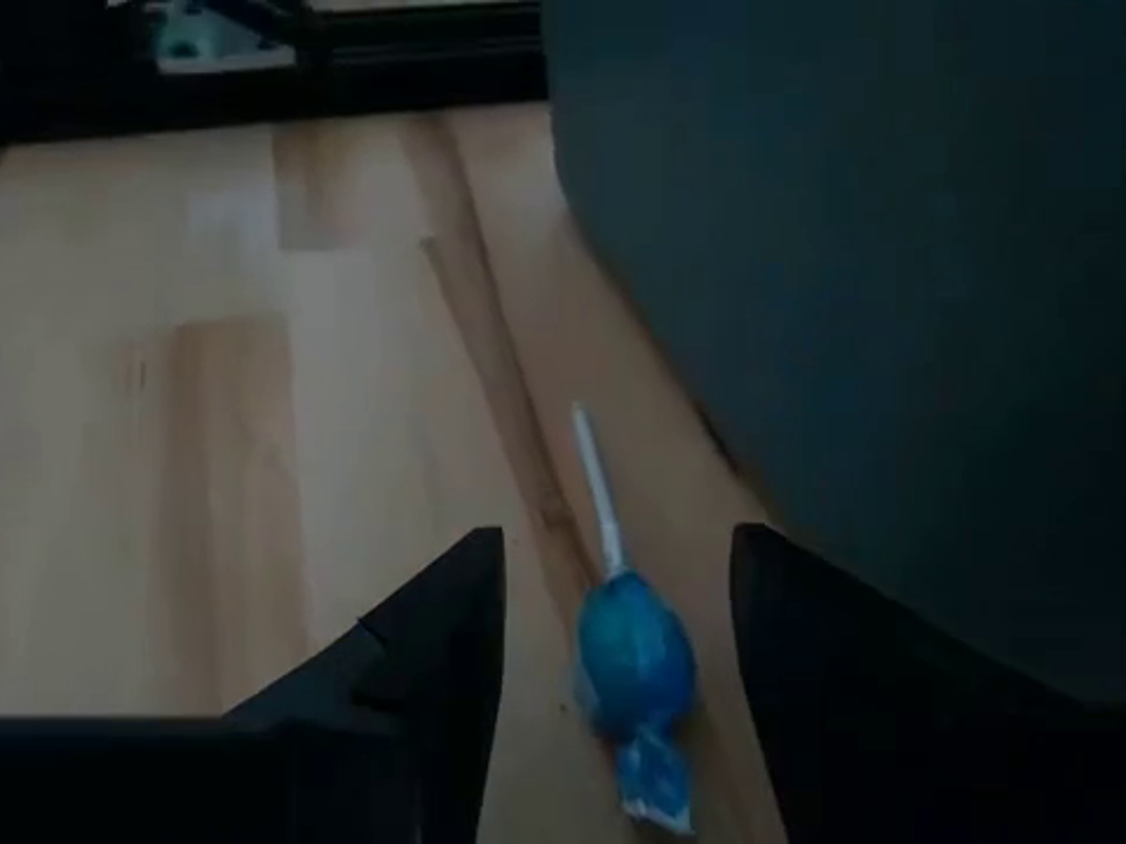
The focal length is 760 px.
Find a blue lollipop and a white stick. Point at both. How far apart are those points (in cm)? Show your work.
Blue lollipop: pixel (632, 676), depth ~ 11.7 cm
White stick: pixel (618, 566), depth ~ 14.4 cm
Difference across the image ~ 1.2 cm
Depth difference = 14.4 - 11.7 = 2.7 cm
Total distance = sqrt(difference across the image**2 + depth difference**2) = sqrt(1.2**2 + 2.7**2) = 3.0 cm
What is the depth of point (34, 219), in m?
0.240
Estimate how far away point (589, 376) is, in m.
0.188
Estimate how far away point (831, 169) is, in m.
0.106
